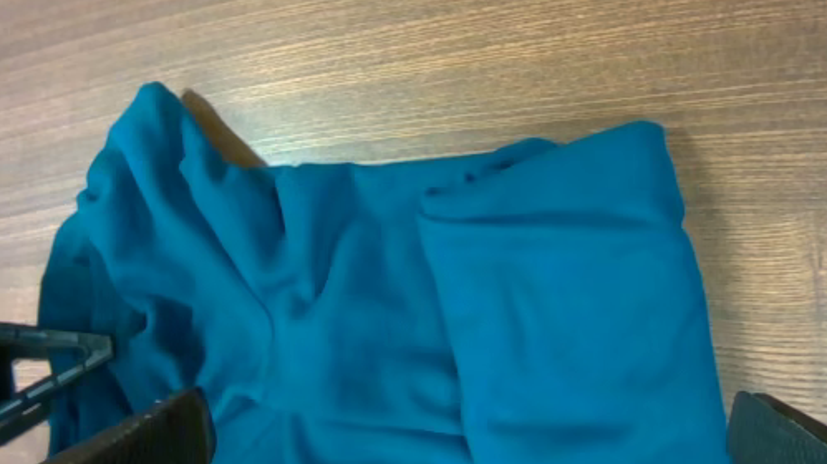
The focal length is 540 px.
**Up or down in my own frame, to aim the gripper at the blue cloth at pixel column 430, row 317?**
down

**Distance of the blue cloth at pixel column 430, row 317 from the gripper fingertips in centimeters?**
22.0

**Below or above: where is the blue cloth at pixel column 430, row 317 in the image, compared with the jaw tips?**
above

